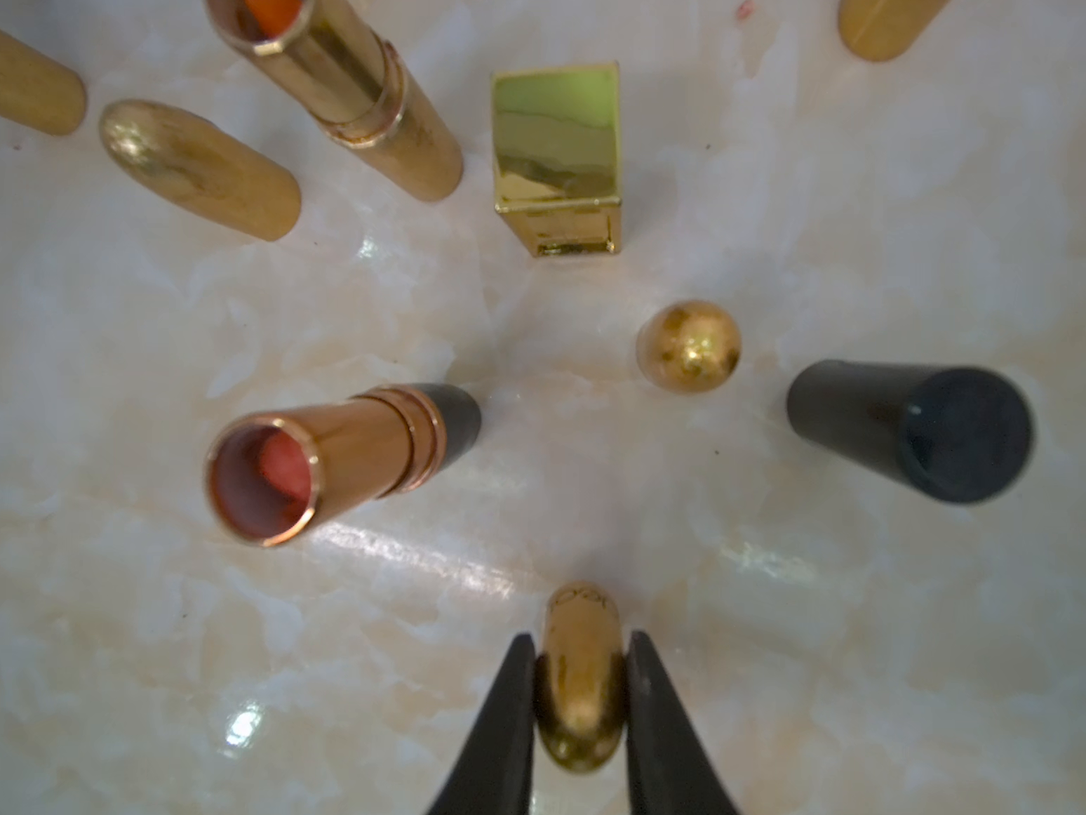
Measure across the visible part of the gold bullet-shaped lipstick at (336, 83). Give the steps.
True size: about 1.6 cm
Edges: (309, 113), (378, 37)
Size in the image = sqrt((378 - 309)^2 + (113 - 37)^2) = 103 px
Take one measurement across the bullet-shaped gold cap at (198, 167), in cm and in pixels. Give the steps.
True size: about 1.8 cm
Edges: (180, 205), (218, 128)
Size in the image = sqrt((218 - 180)^2 + (205 - 128)^2) = 86 px
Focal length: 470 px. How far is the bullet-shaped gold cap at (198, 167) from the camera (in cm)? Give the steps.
Distance from the camera = focal length * true size / size in the image = 470 * 1.8 / 86 = 9.8 cm
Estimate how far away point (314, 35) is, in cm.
6.7
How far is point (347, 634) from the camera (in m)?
0.130
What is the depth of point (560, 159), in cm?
8.3
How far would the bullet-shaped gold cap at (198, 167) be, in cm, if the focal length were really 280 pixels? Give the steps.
Distance from the camera = focal length * true size / size in the image = 280 * 1.8 / 86 = 5.9 cm
